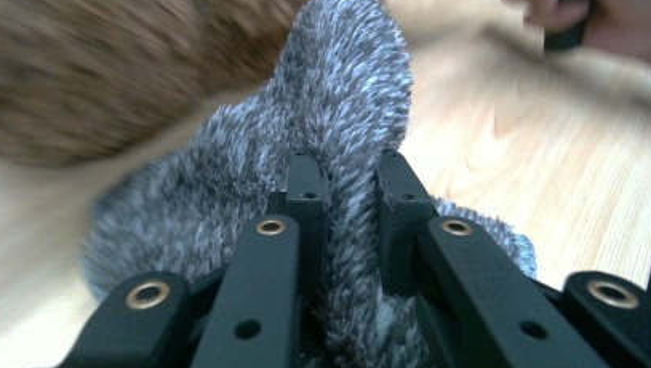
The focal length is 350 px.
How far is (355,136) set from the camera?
100 millimetres

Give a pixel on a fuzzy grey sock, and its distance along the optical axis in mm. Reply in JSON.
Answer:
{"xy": [335, 149], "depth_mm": 100}

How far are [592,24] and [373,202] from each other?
262 mm

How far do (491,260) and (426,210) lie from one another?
0.020m

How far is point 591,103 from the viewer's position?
0.863 feet

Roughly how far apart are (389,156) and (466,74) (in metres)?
0.199

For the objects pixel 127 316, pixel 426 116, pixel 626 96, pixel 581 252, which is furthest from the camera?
pixel 626 96

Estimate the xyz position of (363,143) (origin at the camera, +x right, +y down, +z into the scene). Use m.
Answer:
(0.011, -0.012, 0.100)

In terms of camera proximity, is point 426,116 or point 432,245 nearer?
point 432,245

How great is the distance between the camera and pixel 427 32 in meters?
0.294

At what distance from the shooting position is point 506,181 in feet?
0.665

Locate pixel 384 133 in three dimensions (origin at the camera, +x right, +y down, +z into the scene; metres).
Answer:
(0.017, -0.015, 0.102)

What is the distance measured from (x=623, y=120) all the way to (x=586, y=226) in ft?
0.399

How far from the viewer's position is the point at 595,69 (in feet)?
0.967

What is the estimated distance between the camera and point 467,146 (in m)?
0.216

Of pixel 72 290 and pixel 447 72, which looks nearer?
pixel 72 290

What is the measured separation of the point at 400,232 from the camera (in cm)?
8.2

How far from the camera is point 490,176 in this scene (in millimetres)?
203
